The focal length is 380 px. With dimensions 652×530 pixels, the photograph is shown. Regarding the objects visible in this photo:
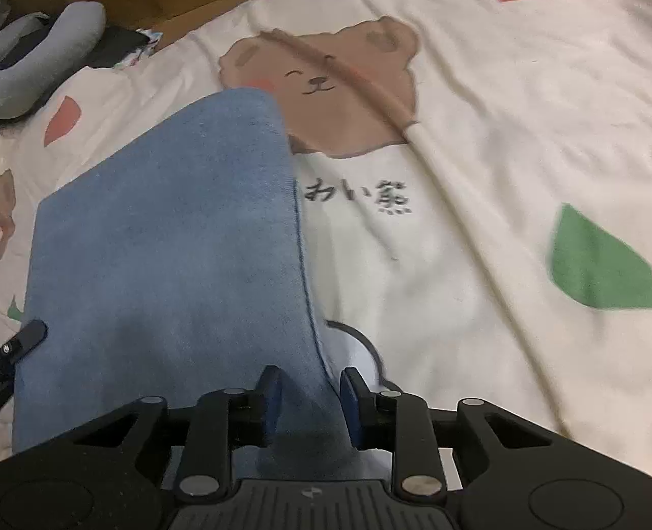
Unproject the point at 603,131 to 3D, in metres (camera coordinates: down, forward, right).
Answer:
(-0.095, 0.199, 0.190)

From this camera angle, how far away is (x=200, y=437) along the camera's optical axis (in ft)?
0.241

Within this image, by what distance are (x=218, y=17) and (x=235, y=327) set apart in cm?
53.0

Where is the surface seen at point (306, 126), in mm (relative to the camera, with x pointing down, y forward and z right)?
(-112, 294, -15)

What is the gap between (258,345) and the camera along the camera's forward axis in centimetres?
15.4

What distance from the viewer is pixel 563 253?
0.188 m

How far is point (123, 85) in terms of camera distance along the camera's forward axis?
436 mm

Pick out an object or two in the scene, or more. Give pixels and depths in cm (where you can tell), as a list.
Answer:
- green leaf [603, 262]: 17.6 cm
- neck pillow [23, 68]
- bear sheet [496, 155]: 22.5 cm

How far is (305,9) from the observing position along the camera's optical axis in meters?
0.363

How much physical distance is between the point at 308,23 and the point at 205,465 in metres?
0.413

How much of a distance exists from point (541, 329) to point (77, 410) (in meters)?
0.260

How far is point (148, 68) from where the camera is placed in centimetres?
44.3

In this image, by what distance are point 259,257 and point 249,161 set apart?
0.176ft

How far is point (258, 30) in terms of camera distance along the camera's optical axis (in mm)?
376

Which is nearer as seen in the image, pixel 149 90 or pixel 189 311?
pixel 189 311

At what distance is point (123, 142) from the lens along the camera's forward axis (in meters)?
0.395

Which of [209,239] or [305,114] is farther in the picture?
[305,114]

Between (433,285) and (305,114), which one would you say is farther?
(305,114)
